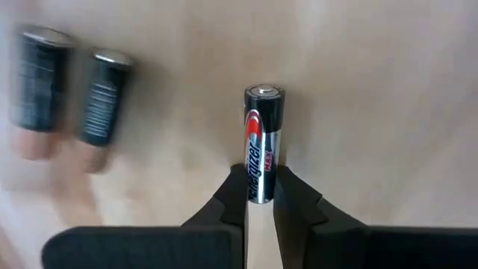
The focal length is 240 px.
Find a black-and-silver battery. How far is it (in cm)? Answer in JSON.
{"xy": [263, 142], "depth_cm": 8.9}
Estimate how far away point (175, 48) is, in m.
0.084
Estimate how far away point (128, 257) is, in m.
0.036
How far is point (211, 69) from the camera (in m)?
0.088
